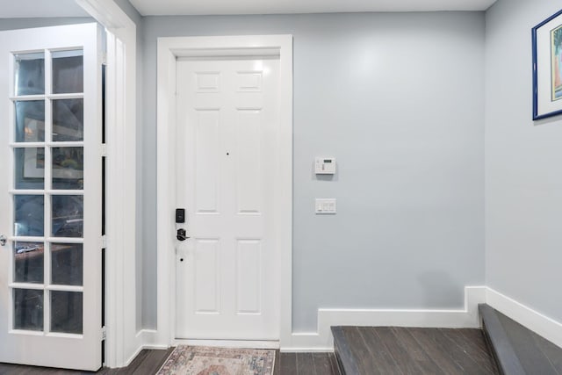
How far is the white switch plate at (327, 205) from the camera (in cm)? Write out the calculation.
Edge pixels: (314, 206), (336, 206)
Real size: about 16.8 cm
Size in the image = 336 - 314 = 22 px
Focal length: about 260 px
Distance = focal length * real size / size in the image = 260 * 16.8 / 22 = 198.5 cm
